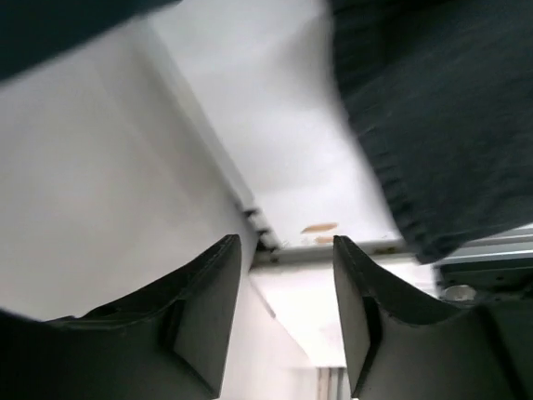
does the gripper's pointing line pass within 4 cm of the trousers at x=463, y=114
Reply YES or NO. NO.
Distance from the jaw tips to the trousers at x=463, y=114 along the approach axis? Approx. 94 mm.
